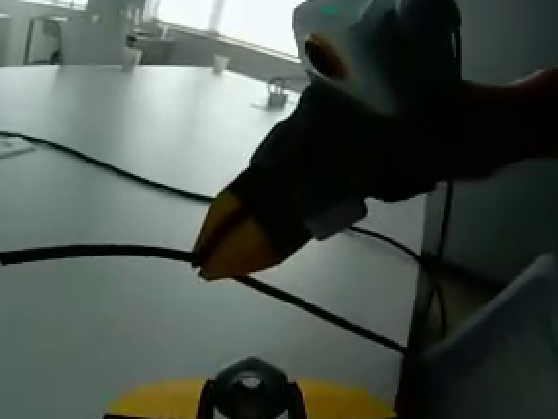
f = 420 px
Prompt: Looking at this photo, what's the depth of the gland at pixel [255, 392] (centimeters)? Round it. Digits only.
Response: 12

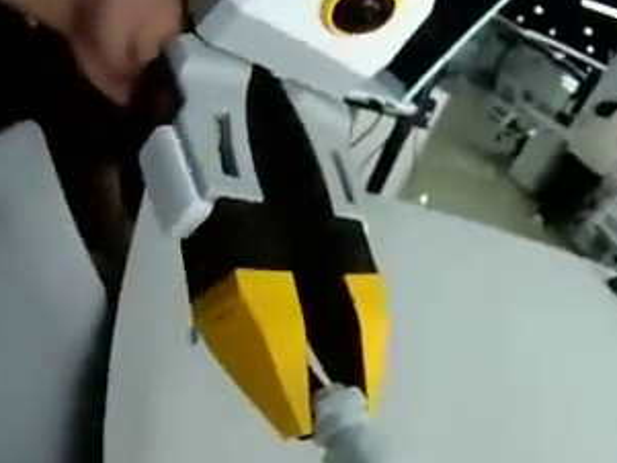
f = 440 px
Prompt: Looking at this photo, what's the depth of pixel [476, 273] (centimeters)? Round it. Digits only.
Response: 59

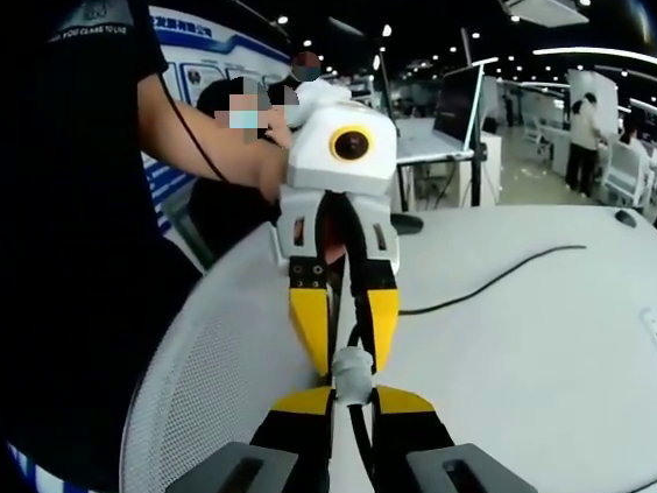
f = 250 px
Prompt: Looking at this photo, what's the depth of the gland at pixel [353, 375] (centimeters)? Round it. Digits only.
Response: 11

